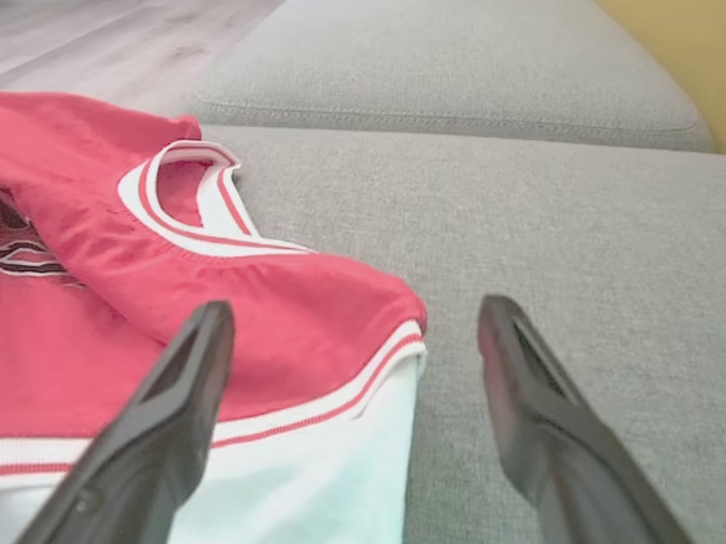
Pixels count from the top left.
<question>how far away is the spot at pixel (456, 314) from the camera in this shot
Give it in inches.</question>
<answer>9.9 inches</answer>
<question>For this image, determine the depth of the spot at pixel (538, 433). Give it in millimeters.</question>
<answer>78 millimeters</answer>
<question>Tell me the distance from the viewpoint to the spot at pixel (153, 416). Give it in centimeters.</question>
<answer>8.3 centimeters</answer>
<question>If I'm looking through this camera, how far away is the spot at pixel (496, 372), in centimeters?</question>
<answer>9.5 centimeters</answer>
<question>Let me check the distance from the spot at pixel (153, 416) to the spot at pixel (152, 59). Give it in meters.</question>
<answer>2.121 meters</answer>
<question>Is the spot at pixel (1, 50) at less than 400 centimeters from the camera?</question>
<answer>yep</answer>
